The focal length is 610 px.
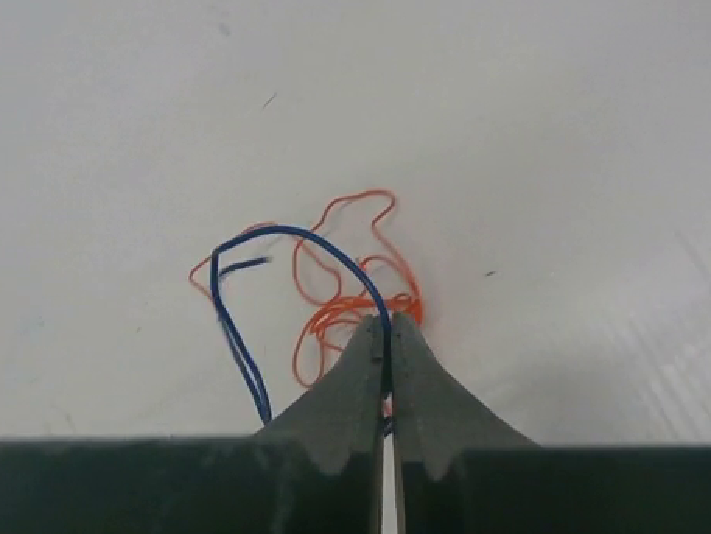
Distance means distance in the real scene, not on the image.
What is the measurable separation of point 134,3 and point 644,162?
1.178 feet

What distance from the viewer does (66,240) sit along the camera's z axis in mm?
409

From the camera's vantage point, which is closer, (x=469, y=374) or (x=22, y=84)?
(x=469, y=374)

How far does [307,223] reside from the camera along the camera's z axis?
0.344 meters

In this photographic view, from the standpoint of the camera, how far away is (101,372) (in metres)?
0.375

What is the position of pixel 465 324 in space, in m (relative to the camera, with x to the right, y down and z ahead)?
(0.055, 0.028, 0.299)

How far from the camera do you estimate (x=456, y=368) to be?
0.972 feet

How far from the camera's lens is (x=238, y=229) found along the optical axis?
1.182ft

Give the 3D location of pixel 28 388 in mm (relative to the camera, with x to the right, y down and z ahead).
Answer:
(-205, 76, 394)

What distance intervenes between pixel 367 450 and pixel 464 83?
28.9 centimetres

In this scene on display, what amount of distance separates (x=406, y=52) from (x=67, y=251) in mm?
253

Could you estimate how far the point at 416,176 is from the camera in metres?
0.325

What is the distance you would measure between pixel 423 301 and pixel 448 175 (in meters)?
0.068

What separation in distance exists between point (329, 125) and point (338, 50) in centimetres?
4.8

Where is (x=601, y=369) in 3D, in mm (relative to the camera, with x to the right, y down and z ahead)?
(112, 47, 271)

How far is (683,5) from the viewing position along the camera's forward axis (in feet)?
0.954

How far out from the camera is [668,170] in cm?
27.8

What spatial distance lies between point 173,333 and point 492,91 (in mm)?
228

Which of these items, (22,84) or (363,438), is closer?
(363,438)

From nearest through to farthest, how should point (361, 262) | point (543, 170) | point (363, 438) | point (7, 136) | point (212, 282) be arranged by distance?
point (363, 438), point (543, 170), point (361, 262), point (212, 282), point (7, 136)

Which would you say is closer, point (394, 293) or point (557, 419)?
point (557, 419)

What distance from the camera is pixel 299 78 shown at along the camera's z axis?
367mm

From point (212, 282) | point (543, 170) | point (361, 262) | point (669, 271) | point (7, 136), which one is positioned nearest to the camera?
point (669, 271)
